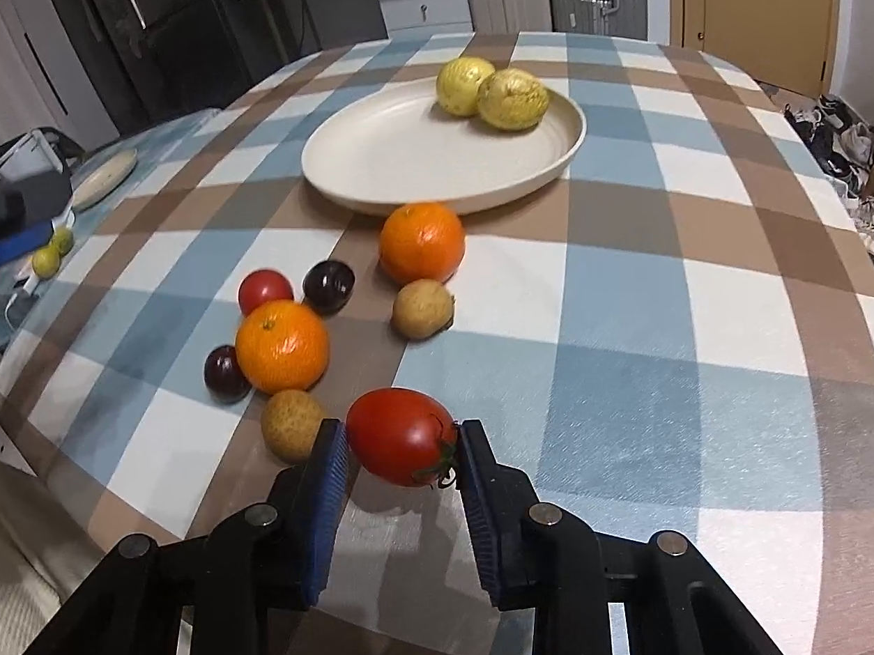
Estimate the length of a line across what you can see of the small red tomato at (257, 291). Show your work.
Real size ≈ 3.0 cm
Edges: (238, 298), (288, 280)
Apparent size = √((288 - 238)² + (298 - 280)²) = 53 px
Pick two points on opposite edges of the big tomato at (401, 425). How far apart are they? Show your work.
Real size ≈ 2.9 cm
Edges: (387, 482), (410, 390)
Apparent size = √((410 - 387)² + (482 - 390)²) = 95 px
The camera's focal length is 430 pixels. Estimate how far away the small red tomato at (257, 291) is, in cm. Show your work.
Distance from the camera = focal length · real size / apparent size = 430 · 3.0 / 53 = 24.3 cm
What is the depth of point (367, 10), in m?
2.134
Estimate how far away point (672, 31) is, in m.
1.721
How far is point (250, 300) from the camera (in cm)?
22.5
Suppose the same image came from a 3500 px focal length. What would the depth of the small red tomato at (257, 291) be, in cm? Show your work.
Distance from the camera = focal length · real size / apparent size = 3500 · 3.0 / 53 = 198.1 cm
